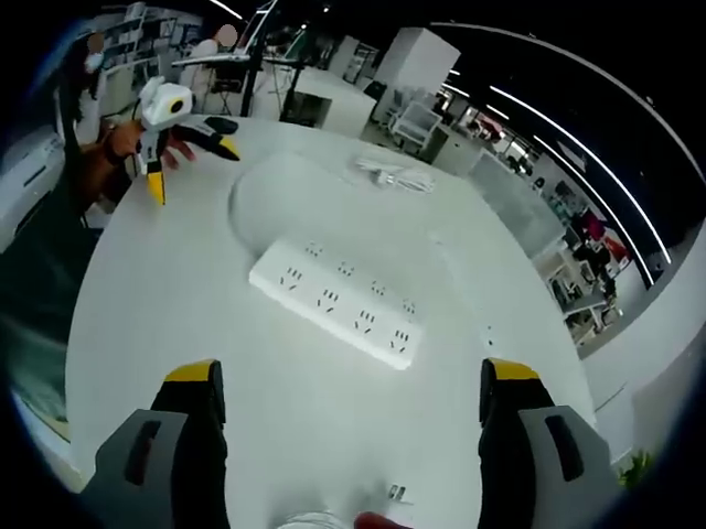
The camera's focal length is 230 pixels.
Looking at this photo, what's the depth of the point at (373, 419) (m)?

0.196 meters

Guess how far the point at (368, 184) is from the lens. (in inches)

20.2 inches

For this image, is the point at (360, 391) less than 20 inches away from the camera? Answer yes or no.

Yes

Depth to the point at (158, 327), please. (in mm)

163 millimeters

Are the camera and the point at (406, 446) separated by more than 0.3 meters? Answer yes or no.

No

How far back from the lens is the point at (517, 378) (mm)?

76 millimeters

